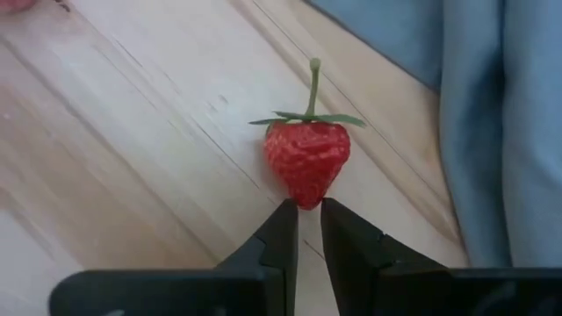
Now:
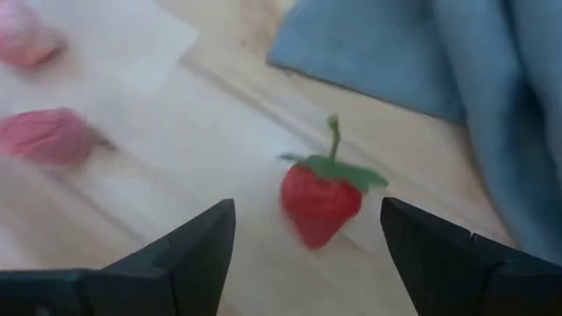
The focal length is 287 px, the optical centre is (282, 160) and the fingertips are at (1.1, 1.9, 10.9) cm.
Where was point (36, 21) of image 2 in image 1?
out of view
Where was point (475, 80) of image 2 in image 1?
[460, 43]
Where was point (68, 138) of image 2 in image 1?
out of view
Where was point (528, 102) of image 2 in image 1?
[495, 77]
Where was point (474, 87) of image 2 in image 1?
[457, 50]
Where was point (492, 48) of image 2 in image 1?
[482, 14]
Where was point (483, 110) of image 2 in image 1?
[457, 76]
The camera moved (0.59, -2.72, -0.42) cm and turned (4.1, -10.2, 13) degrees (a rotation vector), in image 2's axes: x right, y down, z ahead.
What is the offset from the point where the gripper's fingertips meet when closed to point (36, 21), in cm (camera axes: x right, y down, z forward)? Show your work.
Same point in image 1: out of view, so can't triangulate
Depth ≈ 13.4 cm
Right of the camera ≈ -11.6 cm
Down from the camera ≈ -6.6 cm
Offset = (right, down, depth) − fingertips = (-11.6, -6.6, 13.4) − (1.1, 1.9, 10.9) = (-12.7, -8.5, 2.5) cm
Between the fingers? no
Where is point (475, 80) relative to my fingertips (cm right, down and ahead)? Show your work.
Same point in image 1: (460, 43)
Lens distortion: small
With the camera's turn undone = (460, 43) rotated by (-4.1, 10.2, -13) degrees = (498, 7)
Shift in y = 7 − 80 = -73 px
Pixels from centre = 7 − 160 = -153 px
Depth = (focal length × move down − pixels from centre × move ahead) / shift = (287 × (-2.72) − (-153) × (-0.42)) / (-73) = (-780.64 − 64.26) / (-73) = -844.9 / (-73) = 11.6 cm
Right of the camera = (x − centre x) × depth / focal length = (475 − 282) × 11.6 / 287 = 7.8 cm
Down from the camera = (y − centre y) × depth / focal length = (80 − 160) × 11.6 / 287 = -3.2 cm
Offset = (right, down, depth) − fingertips = (7.8, -3.2, 11.6) − (1.1, 1.9, 10.9) = (6.7, -5.1, 0.7) cm
Between the fingers? no
